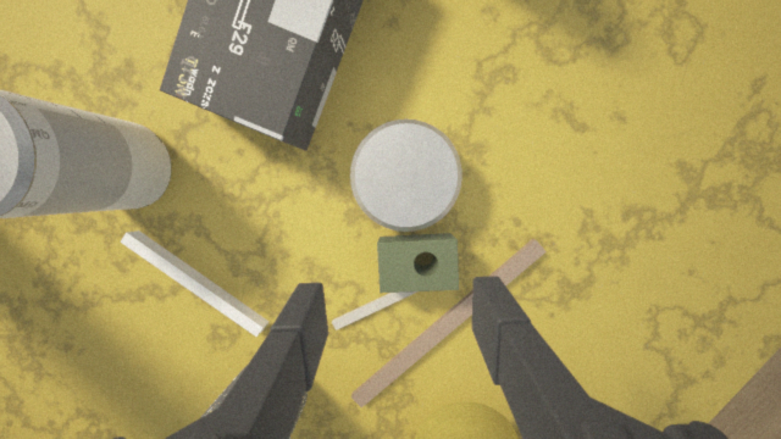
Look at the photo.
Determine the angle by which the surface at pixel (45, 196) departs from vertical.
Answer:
0 deg.
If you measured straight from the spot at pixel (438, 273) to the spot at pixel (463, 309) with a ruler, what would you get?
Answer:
5 cm.
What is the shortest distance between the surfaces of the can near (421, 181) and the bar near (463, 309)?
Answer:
7 cm.
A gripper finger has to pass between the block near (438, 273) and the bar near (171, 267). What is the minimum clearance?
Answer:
11 cm.
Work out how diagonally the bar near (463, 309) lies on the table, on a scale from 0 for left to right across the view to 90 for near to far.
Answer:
43 deg.
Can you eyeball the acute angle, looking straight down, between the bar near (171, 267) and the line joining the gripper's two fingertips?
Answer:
38 deg.
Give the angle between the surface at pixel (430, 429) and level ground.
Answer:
89 deg.
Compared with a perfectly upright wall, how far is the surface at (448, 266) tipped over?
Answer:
90 deg.
